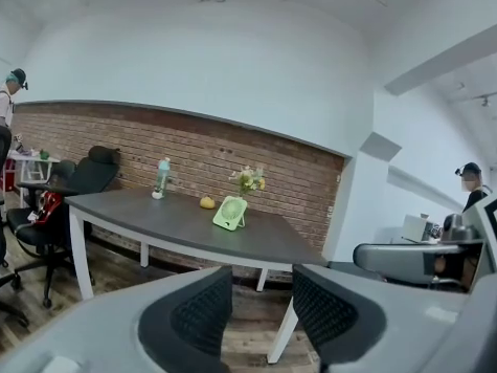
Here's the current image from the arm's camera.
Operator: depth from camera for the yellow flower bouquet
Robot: 96.0 centimetres
